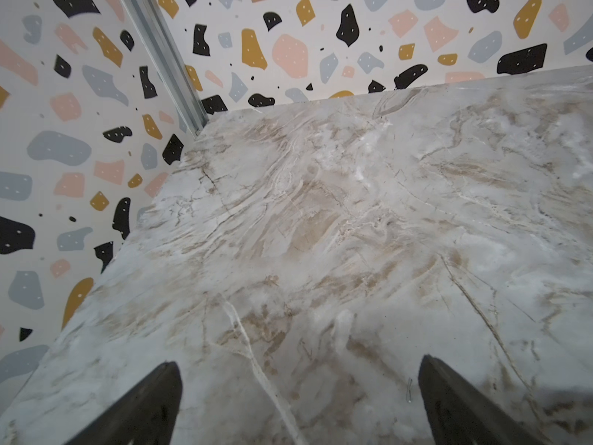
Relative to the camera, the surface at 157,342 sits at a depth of 0.197 m.
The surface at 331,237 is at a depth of 0.225 m.
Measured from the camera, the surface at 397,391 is 0.144 m away.
